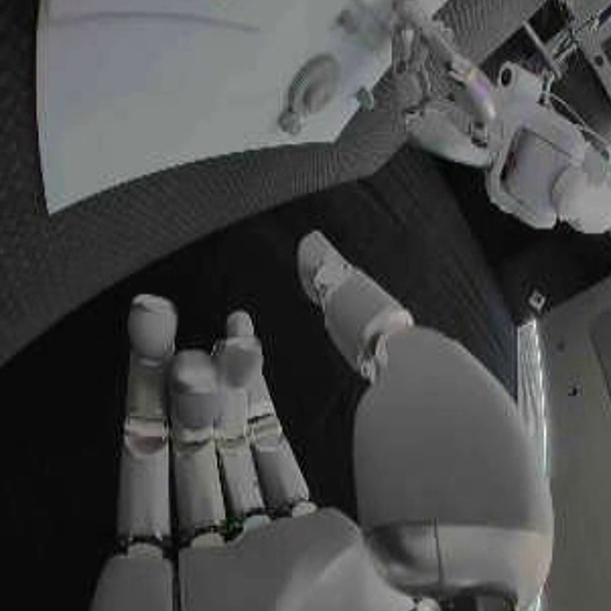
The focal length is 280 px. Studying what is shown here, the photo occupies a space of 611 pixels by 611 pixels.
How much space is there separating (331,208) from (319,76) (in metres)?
1.06

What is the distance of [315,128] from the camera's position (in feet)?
1.15

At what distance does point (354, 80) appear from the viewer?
303 mm

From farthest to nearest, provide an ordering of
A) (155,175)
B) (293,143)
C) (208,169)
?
(293,143), (208,169), (155,175)

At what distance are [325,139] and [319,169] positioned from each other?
9.1cm

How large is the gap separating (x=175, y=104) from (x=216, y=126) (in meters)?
0.05

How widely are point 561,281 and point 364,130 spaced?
150.74 inches

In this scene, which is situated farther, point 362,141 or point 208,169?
point 362,141

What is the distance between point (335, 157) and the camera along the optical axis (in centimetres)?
49.3

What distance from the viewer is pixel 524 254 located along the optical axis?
283.3 centimetres

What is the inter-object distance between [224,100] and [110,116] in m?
0.09

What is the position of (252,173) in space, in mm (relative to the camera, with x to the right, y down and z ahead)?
(-67, -136, 335)

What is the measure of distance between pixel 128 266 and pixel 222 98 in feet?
0.56

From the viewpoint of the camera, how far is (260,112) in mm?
245

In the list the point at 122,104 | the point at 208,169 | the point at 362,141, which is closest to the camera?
the point at 122,104

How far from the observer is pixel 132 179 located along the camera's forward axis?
7.40 inches

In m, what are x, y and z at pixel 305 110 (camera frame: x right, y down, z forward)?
(-0.001, -0.164, 0.263)

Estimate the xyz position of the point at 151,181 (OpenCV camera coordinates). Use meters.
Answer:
(-0.133, -0.090, 0.210)

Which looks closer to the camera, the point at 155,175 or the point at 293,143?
the point at 155,175

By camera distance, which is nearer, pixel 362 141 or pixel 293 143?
pixel 293 143

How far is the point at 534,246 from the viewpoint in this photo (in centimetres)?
271.1

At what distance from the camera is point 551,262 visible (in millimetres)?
2632

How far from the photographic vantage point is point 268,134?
0.29m
